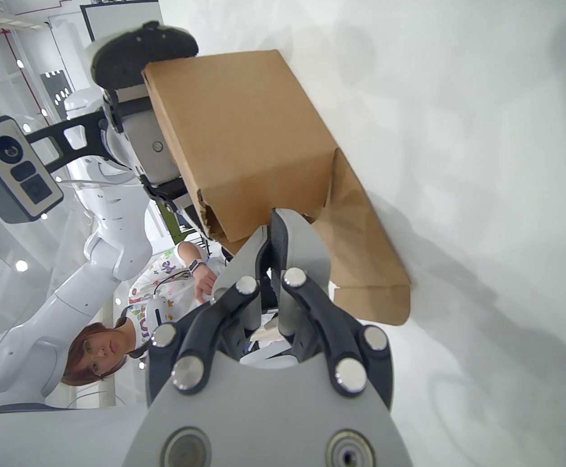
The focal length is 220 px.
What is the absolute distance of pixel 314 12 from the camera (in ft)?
0.300

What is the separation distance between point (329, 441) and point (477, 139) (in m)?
0.091

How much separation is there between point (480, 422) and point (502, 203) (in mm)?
115

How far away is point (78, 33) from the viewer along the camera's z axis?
3.707 metres

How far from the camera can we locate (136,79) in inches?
4.82

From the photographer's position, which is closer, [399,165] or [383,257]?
[399,165]

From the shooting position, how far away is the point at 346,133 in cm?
10.7

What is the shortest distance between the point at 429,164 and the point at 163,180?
0.618ft

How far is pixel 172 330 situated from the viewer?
6.9cm

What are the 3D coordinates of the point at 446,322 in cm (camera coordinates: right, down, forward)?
(7.6, 4.1, 9.8)

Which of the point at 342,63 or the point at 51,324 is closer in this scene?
the point at 342,63

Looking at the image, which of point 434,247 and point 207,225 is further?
point 207,225

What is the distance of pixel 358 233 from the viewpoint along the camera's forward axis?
0.130m

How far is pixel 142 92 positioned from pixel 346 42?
0.145 metres

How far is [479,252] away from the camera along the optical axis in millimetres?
74

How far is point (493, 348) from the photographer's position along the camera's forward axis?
0.081 metres

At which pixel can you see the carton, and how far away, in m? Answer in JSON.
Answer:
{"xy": [240, 144], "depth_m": 0.107}

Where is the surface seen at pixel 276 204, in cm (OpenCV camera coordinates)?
(-0.5, -1.8, 12.7)
